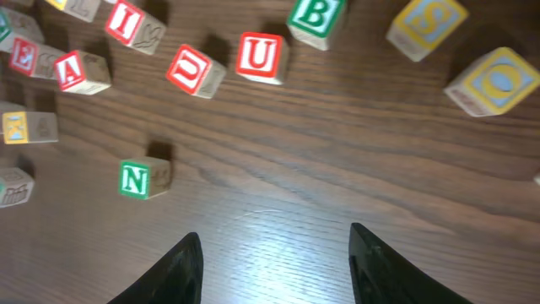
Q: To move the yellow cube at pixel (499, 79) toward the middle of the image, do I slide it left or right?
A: left
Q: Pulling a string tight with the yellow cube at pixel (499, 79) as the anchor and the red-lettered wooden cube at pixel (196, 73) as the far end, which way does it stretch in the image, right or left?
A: left
